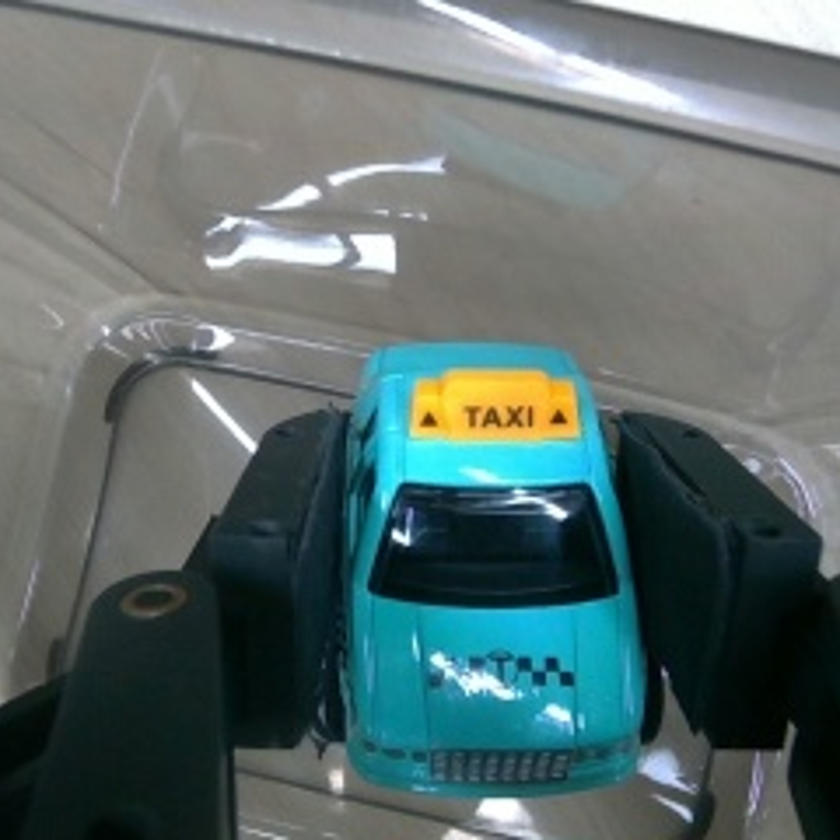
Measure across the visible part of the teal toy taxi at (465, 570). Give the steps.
Actual size ≈ 3.2 cm
Edges: (344, 570), (628, 570)
Size in the image = 628 - 344 = 284 px
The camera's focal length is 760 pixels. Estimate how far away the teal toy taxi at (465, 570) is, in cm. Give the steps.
Distance = focal length * actual size / size in the image = 760 * 3.2 / 284 = 8.6 cm
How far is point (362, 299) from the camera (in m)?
0.197
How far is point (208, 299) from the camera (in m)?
0.198
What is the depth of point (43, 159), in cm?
20.1
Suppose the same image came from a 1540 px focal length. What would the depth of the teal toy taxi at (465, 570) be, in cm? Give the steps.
Distance = focal length * actual size / size in the image = 1540 * 3.2 / 284 = 17.4 cm
